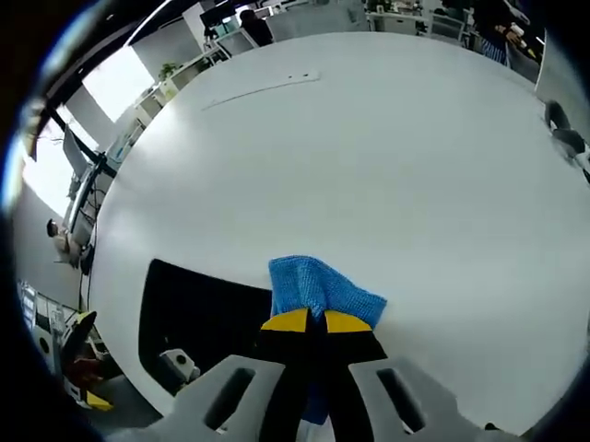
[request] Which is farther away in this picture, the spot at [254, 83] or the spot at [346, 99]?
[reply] spot at [254, 83]
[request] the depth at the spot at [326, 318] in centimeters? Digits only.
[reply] 9.5
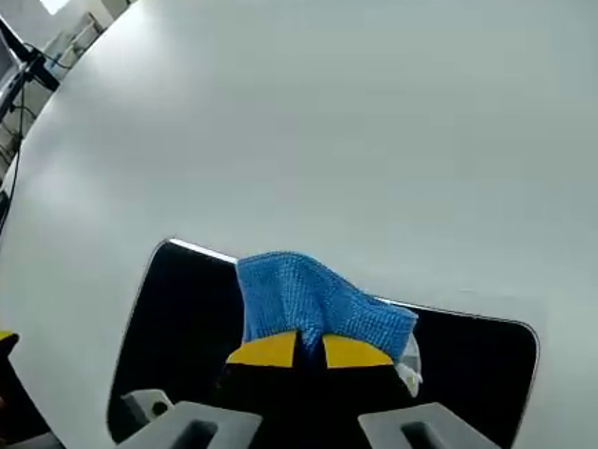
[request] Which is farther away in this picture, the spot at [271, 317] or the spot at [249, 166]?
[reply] spot at [249, 166]
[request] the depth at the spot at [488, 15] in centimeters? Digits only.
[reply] 20.3
